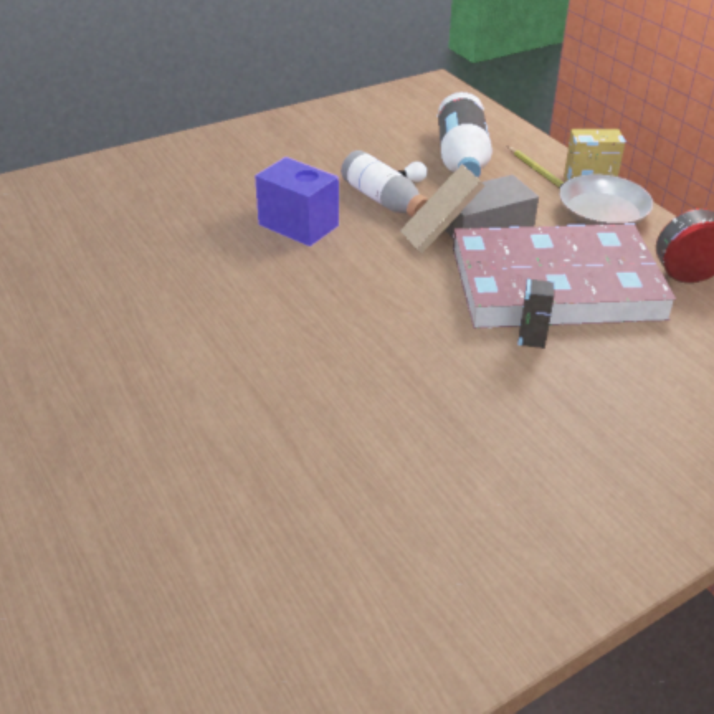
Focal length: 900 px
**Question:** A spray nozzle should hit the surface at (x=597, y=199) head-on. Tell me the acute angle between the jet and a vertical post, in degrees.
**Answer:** 2°

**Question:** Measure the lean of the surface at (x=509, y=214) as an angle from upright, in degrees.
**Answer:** 1°

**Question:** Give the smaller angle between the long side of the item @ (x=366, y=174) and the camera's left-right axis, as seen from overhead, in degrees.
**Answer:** 52°

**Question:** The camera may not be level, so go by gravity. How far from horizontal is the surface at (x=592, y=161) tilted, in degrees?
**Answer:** 90°

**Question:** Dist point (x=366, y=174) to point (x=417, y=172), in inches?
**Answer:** 3.2 inches

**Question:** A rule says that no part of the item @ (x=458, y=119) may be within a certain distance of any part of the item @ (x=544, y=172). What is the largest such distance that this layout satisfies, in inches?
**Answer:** 1.5 inches

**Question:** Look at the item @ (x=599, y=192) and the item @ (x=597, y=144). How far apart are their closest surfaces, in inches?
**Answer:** 0.4 inches

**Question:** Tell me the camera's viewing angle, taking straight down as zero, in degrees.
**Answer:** 49°

